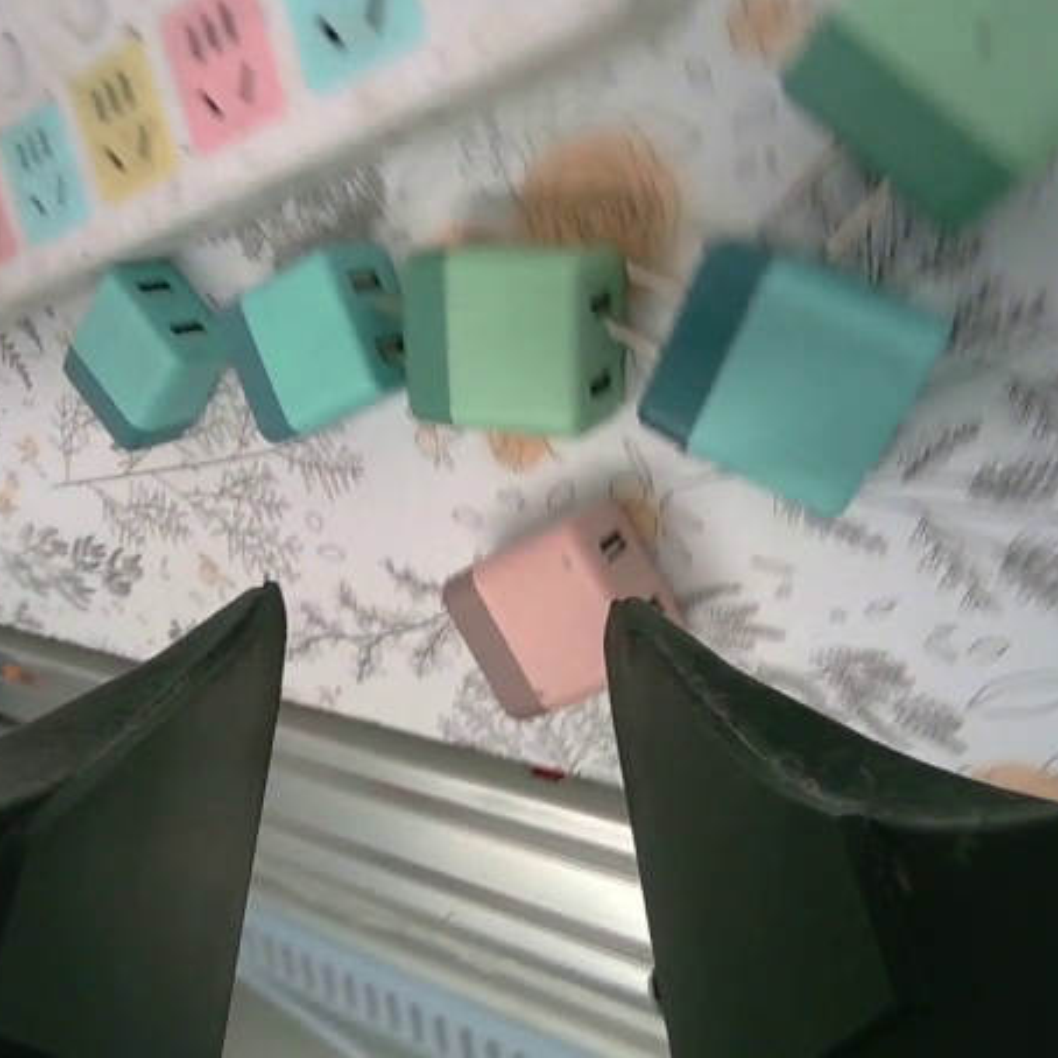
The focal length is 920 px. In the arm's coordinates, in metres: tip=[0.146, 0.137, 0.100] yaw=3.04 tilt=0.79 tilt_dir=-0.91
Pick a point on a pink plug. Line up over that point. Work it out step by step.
Pink plug: at (553, 604)
Going straight down, the gripper lands at: (661, 479)
Gap right in the image ~ -0.013 m
Gap up in the image ~ -0.026 m
Image right, in the arm's axes = (cos(yaw), sin(yaw)) = (cos(3.04), sin(3.04)) = (-0.995, 0.101)
Image up, in the arm's axes = (-sin(yaw), cos(yaw)) = (-0.101, -0.995)
Move = gap right * image right + gap up * image up = -0.013 * (-0.995, 0.101) + (-0.026) * (-0.101, -0.995) = (0.016, 0.025) m
Goal = tip + move = (0.146, 0.137) + (0.016, 0.025) = (0.162, 0.162) m
Length of the move = sqrt(0.016**2 + 0.025**2) = 0.030 m
Lined up before moving (within 0.02 m)? 0.030 >= 0.02, so no
